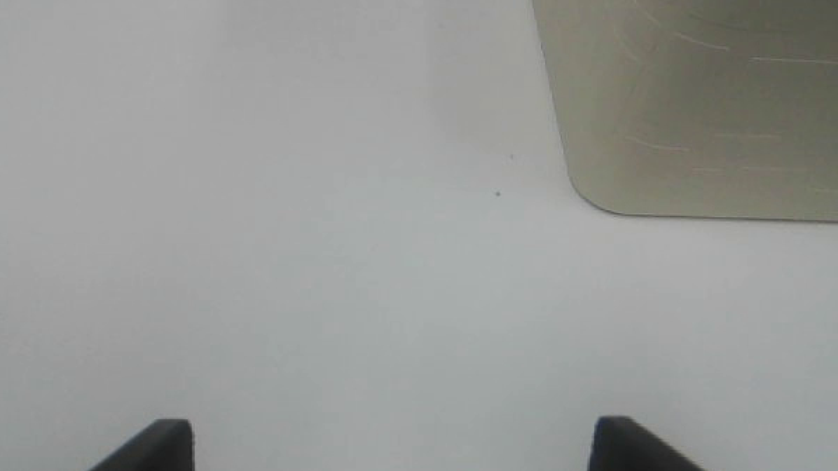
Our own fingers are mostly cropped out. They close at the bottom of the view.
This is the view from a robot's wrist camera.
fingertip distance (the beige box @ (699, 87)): 291 mm.
